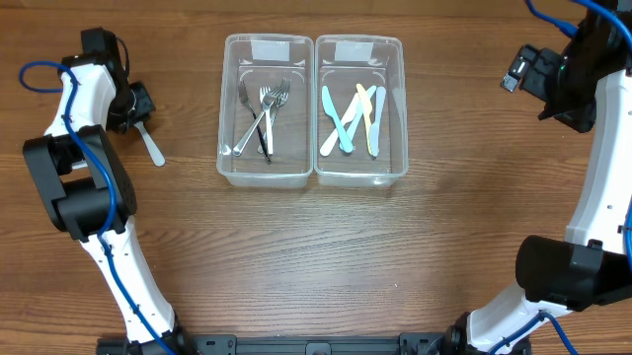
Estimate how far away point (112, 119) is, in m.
0.87
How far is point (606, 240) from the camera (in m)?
0.43
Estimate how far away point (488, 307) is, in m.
0.66
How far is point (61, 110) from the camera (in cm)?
59.6
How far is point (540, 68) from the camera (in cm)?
61.9
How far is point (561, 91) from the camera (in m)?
0.58
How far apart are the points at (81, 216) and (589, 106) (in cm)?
68.5
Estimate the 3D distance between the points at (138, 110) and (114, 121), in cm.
5.0
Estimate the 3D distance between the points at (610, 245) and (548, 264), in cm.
6.2
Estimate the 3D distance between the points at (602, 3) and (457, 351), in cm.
53.0
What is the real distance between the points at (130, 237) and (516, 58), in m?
0.59
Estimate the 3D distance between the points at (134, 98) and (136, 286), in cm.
38.5
